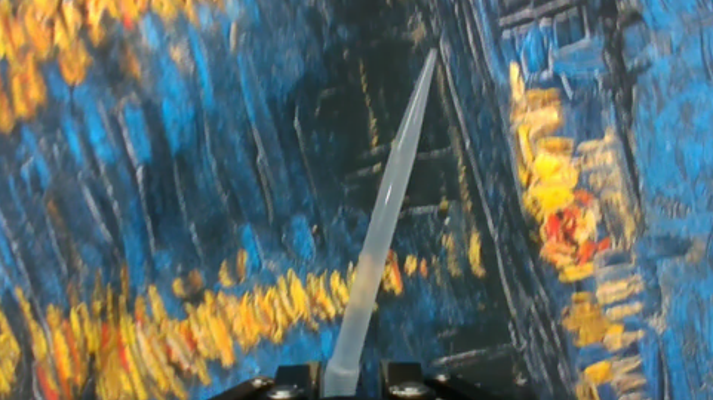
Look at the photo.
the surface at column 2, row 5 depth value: 0.256 m.
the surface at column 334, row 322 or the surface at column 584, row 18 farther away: The surface at column 334, row 322.
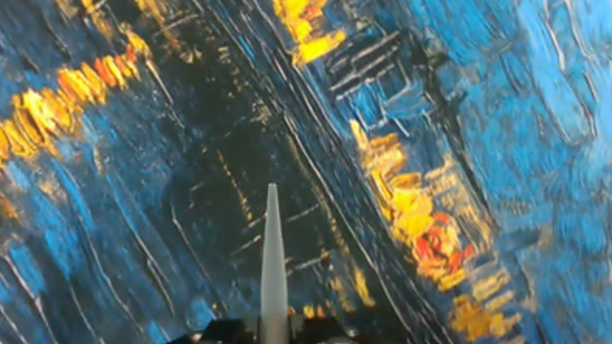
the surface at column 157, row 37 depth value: 0.266 m.
